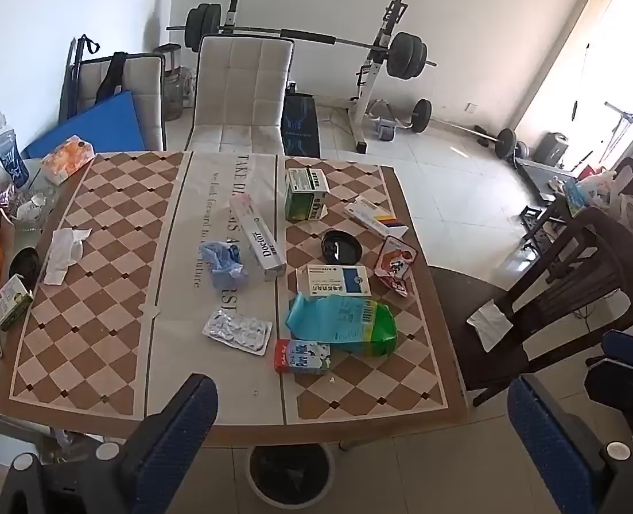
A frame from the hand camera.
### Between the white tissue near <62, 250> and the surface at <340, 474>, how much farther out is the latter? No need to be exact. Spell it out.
Forty-seven centimetres.

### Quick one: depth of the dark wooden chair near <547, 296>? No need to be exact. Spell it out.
One hundred two centimetres.

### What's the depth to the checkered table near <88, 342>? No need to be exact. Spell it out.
Fifty-two centimetres.

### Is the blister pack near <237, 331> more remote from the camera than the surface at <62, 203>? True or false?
False.

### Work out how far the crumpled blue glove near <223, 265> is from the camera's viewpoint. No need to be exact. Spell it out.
Sixty-three centimetres.

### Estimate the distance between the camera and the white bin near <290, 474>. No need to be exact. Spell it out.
One hundred centimetres.

